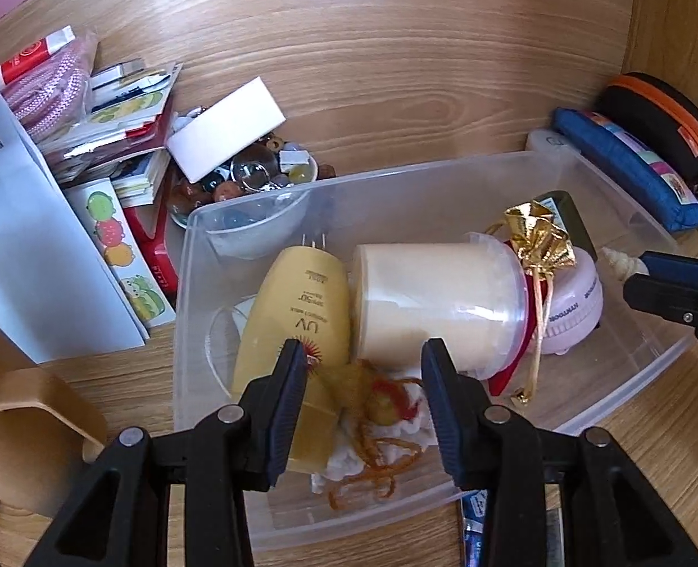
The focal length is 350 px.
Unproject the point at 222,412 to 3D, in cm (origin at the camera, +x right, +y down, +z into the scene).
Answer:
(-3.4, 3.5, 8.5)

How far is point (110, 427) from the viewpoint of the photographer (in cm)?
16.1

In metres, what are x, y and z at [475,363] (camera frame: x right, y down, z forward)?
(0.052, 0.033, 0.133)

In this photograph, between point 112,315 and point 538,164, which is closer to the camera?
point 112,315

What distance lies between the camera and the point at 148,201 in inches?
6.38

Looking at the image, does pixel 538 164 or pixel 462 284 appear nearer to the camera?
pixel 462 284

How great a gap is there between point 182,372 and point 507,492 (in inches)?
4.12

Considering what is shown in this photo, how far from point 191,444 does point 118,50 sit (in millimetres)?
265

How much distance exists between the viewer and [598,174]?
17.6 cm

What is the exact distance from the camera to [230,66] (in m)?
0.210

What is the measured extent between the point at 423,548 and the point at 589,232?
0.740ft

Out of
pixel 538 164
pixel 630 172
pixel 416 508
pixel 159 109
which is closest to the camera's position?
pixel 416 508

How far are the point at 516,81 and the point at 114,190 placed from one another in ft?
1.170

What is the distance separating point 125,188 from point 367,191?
136 millimetres

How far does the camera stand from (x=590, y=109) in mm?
315

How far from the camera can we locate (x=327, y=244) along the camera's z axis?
209mm

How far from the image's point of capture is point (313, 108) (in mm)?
255

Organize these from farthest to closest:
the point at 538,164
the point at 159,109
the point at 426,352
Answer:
1. the point at 538,164
2. the point at 159,109
3. the point at 426,352

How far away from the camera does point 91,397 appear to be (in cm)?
17.4

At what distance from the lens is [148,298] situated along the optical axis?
193 mm

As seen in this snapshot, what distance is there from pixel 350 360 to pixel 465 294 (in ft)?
0.172

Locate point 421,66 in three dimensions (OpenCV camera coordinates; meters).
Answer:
(0.061, -0.185, 0.249)

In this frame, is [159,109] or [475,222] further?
[475,222]
